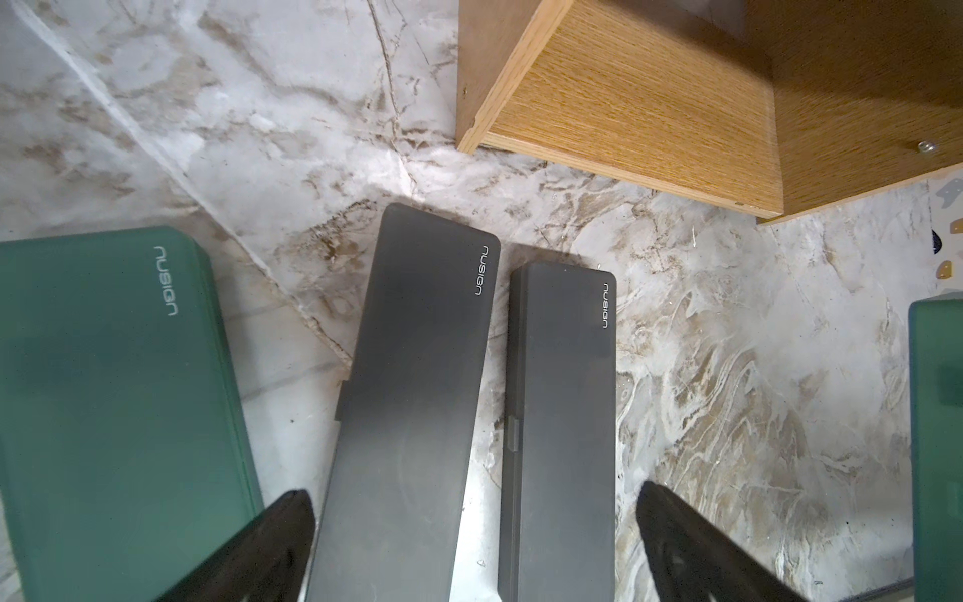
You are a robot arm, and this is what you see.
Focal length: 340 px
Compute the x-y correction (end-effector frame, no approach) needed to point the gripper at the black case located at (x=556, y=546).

0.047 m to the right, then 0.111 m down

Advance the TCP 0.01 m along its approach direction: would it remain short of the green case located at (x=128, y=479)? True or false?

true

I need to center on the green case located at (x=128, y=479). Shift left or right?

left

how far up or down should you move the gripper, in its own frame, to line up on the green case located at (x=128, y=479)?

0.024 m down

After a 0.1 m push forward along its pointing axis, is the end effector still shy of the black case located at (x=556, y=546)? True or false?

false

